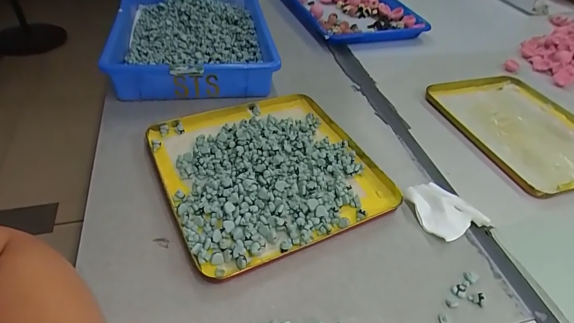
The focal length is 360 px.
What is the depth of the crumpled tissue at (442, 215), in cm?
41.2
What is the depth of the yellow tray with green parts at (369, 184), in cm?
44.0
